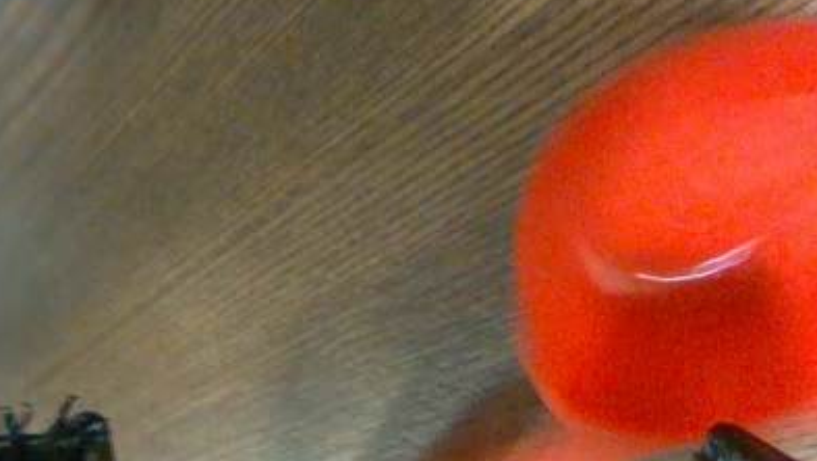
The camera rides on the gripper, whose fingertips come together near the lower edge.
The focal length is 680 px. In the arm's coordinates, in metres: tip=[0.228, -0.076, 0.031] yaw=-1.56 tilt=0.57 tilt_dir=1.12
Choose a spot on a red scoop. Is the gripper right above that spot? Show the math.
Red scoop: pixel (799, 229)
Where the gripper would land: (528, 346)
Error right in the image ≈ 0.044 m
Error up in the image ≈ 0.029 m
Image right, in the arm's axes = (cos(yaw), sin(yaw)) = (cos(-1.56), sin(-1.56)) = (0.011, -1.000)
Image up, in the arm's axes = (-sin(yaw), cos(yaw)) = (1.000, 0.011)
Move = error right × image right + error up × image up = 0.044 × (0.011, -1.000) + 0.029 × (1.000, 0.011) = (0.029, -0.044) m
Target = tip + move = (0.228, -0.076) + (0.029, -0.044) = (0.257, -0.120) m
Length of the move = √(0.029² + (-0.044)²) = 0.053 m
Lined up (within 0.02 m)? 0.053 ≥ 0.02, so no
